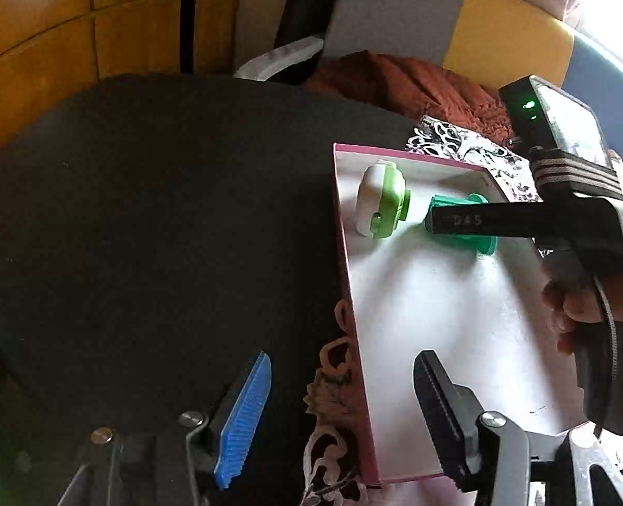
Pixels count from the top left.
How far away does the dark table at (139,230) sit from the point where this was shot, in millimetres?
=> Approximately 253 millimetres.
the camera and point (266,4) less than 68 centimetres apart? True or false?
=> False
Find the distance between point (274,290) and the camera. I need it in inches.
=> Estimated at 9.0 inches.
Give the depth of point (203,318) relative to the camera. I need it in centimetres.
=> Around 20.7 centimetres.
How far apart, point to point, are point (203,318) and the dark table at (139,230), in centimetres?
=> 11.0 centimetres
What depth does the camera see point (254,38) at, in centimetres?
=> It's roughly 117.0 centimetres from the lens.
